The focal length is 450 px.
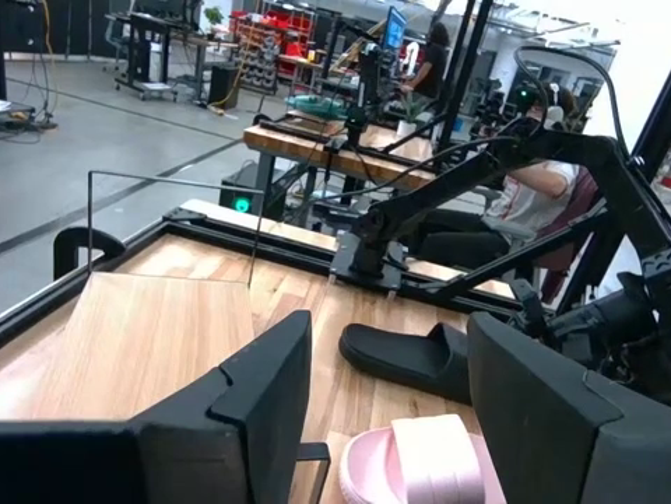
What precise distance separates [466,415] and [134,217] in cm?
259.8

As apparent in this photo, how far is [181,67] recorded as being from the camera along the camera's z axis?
5653 mm

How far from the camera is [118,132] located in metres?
4.340

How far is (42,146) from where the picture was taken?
3609mm

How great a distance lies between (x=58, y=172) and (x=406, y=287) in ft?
10.521

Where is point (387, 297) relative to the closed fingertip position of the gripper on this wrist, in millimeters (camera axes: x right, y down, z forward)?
(78, 60, 683)

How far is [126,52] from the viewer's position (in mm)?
5338

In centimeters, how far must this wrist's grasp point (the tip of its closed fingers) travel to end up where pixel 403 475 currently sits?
35.2

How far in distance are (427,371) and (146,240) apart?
50.9cm

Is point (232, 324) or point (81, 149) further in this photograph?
point (81, 149)

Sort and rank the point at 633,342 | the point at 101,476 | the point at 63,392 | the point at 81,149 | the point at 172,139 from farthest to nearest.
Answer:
1. the point at 172,139
2. the point at 81,149
3. the point at 633,342
4. the point at 63,392
5. the point at 101,476

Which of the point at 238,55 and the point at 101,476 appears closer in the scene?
the point at 101,476

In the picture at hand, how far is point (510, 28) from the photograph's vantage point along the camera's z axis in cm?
400.3

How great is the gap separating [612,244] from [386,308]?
0.383 m

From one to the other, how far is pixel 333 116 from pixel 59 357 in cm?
170.6

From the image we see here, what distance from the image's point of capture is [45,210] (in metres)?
2.679

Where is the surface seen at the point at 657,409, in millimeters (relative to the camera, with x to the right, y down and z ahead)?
(45, 22, 60)

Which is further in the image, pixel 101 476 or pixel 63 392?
pixel 63 392

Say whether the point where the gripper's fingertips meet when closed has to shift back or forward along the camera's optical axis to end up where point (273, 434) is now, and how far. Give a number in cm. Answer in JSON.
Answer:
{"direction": "back", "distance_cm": 3.7}

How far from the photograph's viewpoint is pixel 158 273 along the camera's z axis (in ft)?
2.338

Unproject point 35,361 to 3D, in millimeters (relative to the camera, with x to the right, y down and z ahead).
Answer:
(-323, 119, 498)

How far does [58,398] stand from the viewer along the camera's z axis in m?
0.414

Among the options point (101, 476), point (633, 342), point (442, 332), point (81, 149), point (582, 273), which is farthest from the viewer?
point (81, 149)

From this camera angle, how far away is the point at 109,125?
4.455m

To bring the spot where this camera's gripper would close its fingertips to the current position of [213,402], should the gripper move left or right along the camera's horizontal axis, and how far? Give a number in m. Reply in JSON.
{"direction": "left", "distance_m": 0.032}

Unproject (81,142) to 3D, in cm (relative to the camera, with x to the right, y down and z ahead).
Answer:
(-212.2, -91.9, 387.1)

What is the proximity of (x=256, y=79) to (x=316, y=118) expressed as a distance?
3791 mm
